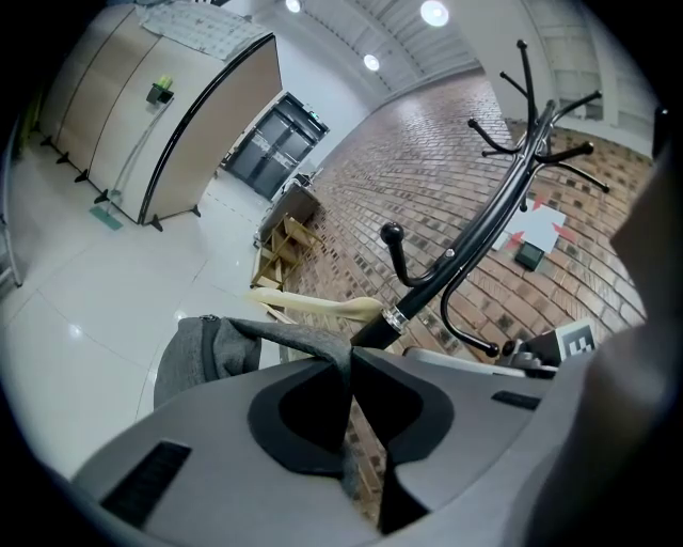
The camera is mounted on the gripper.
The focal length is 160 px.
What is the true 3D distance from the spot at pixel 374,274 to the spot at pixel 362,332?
0.60 metres
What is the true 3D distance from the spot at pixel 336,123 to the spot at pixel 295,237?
4.38 metres
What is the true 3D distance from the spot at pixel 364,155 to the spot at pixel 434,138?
1.09 metres
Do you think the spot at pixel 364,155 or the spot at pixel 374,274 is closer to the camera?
the spot at pixel 374,274
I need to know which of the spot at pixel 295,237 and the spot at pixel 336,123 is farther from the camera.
the spot at pixel 336,123
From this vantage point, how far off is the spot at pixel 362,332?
0.23 metres
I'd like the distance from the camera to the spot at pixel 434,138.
0.95 metres
